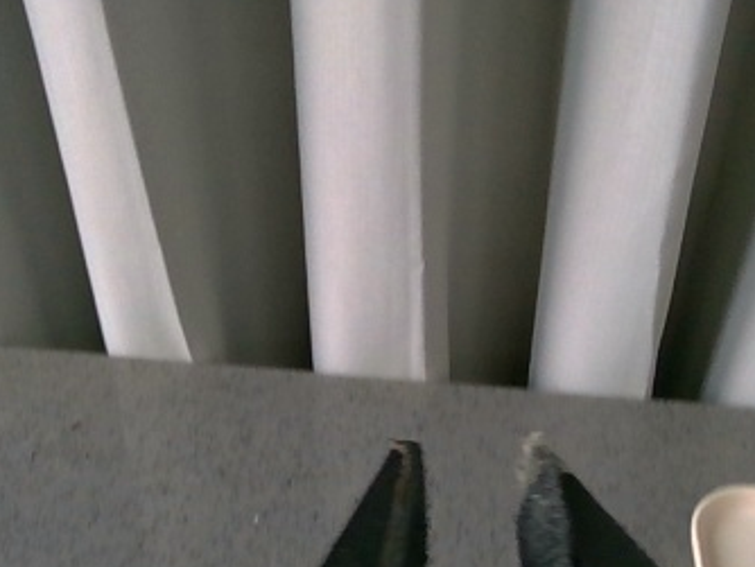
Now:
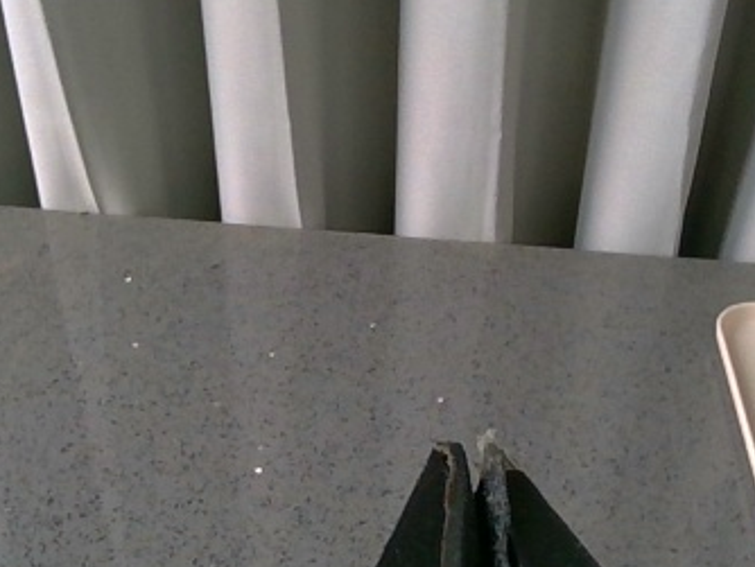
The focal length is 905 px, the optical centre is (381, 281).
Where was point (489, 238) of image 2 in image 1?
[418, 376]
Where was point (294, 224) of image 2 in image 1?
[183, 358]
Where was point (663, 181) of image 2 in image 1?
[630, 317]
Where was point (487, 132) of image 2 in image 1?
[406, 261]
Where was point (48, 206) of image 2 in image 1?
out of view
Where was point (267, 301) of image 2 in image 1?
[130, 479]
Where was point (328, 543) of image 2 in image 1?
out of view
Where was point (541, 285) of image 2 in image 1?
[476, 449]
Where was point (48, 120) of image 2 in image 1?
out of view
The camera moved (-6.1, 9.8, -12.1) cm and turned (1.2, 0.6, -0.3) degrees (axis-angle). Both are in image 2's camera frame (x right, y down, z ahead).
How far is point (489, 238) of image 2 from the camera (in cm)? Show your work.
Match in image 1: (418, 376)
Lens distortion: small
With the camera's turn undone = (418, 376) rotated by (-1.2, -0.6, 0.3) degrees = (408, 395)
Shift in y = 395 - 238 = 157 px
Pixels from centre = 395 - 281 = 114 px
Depth = (focal length * move down - pixels from centre * move ahead) / shift = (905 * 9.8 - 114 * (-12.1)) / 157 = (8869 - (-1379.4)) / 157 = 10248.4 / 157 = 65.3 cm
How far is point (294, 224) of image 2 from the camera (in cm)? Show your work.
Match in image 1: (183, 358)
Lens distortion: small
With the camera's turn undone = (183, 358) rotated by (-1.2, -0.6, 0.3) degrees = (172, 376)
Shift in y = 376 - 224 = 152 px
Pixels from centre = 376 - 281 = 95 px
Depth = (focal length * move down - pixels from centre * move ahead) / shift = (905 * 9.8 - 95 * (-12.1)) / 152 = (8869 - (-1149.5)) / 152 = 10018.5 / 152 = 65.9 cm
